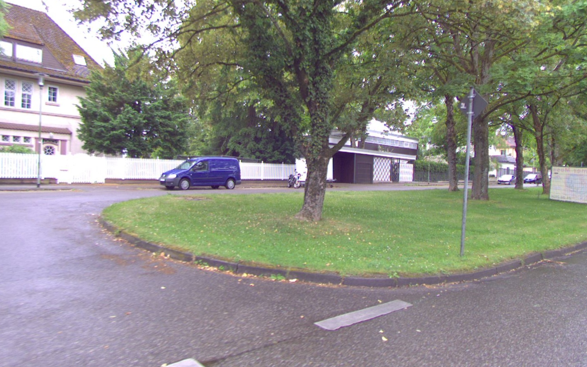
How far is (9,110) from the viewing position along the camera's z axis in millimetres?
25695

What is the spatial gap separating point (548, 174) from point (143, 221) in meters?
26.6

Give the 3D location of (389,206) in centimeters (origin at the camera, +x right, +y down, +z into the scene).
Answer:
(346, 80, 1499)

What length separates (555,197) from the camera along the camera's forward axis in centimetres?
2250

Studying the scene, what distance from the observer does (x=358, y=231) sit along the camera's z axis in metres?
9.51

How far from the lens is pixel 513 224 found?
12.5 m

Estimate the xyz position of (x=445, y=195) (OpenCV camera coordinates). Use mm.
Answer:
(7440, 564, 20441)

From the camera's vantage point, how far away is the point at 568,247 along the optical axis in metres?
9.34

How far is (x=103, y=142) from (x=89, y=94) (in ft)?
14.8

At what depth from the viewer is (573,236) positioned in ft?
33.6

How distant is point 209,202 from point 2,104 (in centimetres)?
2118

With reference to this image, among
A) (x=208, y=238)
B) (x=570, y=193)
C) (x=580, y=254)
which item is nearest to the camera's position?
(x=208, y=238)

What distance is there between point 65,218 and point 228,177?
14095mm

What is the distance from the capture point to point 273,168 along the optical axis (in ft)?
107

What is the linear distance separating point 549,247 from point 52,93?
33086 millimetres

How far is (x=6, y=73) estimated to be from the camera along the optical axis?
25.5 metres

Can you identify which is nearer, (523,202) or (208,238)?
(208,238)

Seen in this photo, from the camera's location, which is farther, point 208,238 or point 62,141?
point 62,141

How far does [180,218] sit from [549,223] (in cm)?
1077

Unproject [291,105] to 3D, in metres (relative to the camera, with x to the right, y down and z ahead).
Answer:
(-0.05, -1.87, 10.25)

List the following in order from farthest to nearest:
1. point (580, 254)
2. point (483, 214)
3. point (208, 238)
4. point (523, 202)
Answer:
point (523, 202) > point (483, 214) > point (580, 254) > point (208, 238)

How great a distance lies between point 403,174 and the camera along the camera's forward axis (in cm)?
4704

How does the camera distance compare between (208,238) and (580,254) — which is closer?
(208,238)
